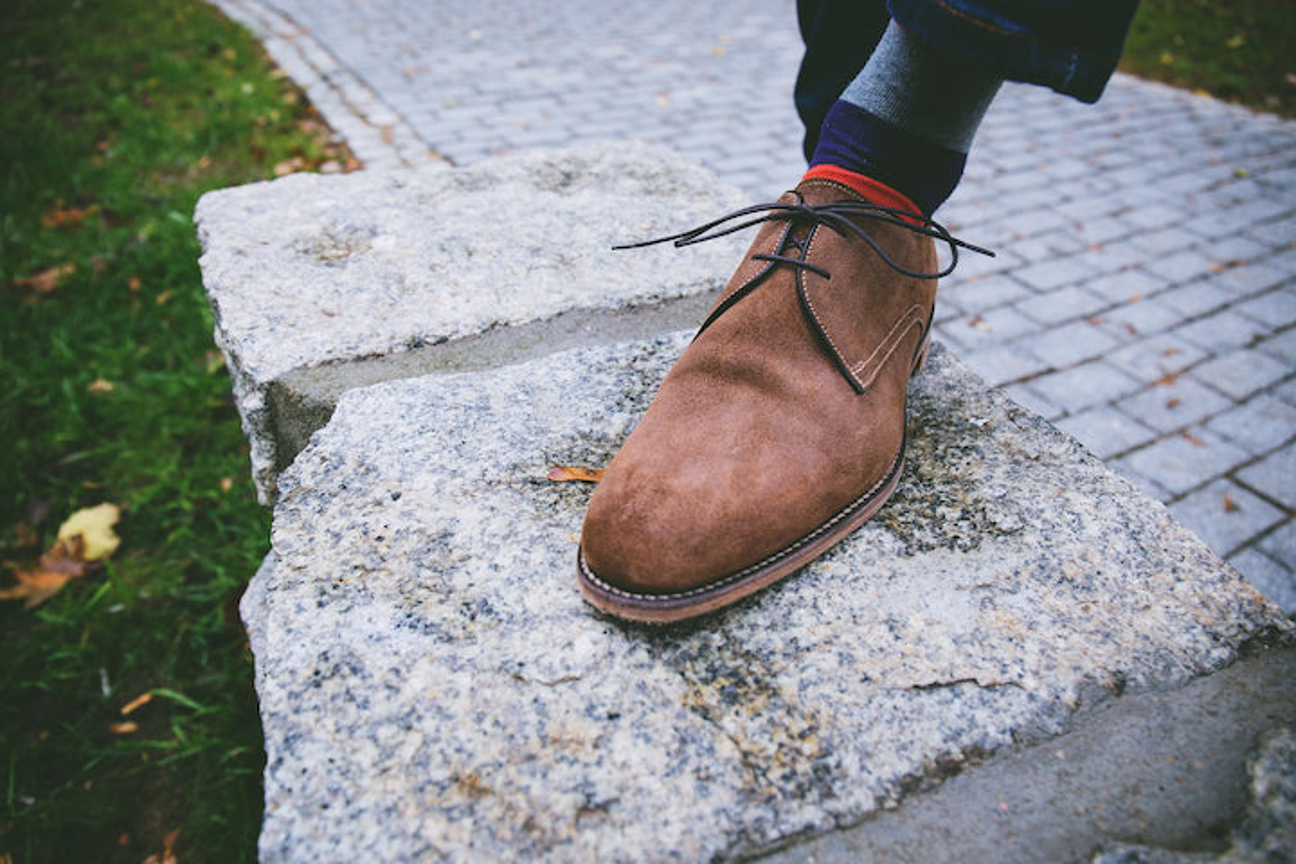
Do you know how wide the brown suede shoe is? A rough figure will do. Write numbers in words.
five inches

